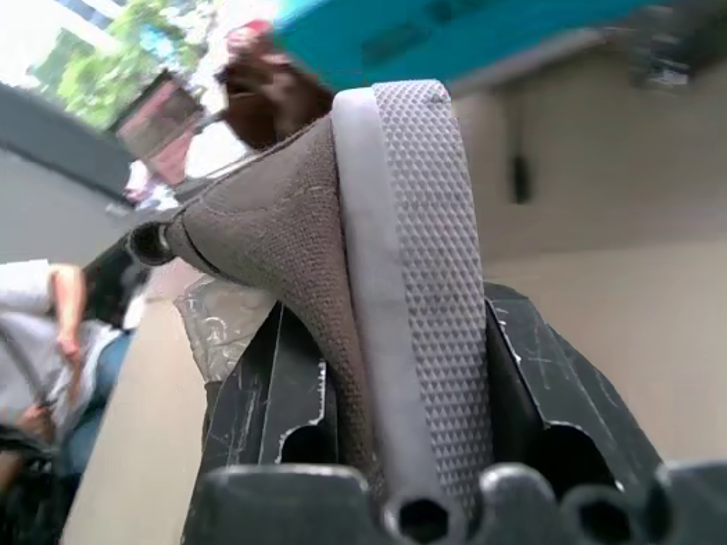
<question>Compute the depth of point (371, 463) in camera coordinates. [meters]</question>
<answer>About 0.067 m</answer>
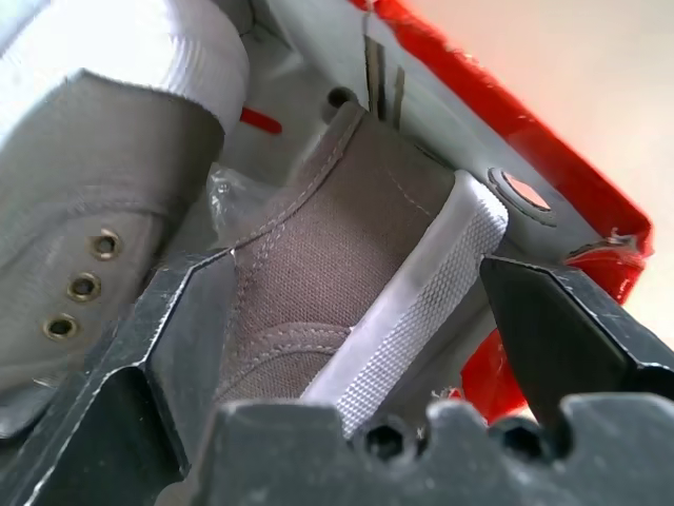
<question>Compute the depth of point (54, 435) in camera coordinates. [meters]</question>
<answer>About 0.051 m</answer>
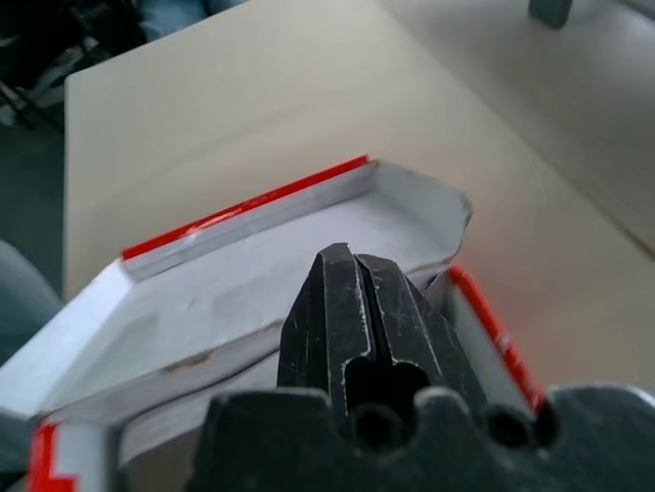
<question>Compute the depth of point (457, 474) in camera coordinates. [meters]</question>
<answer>About 0.045 m</answer>
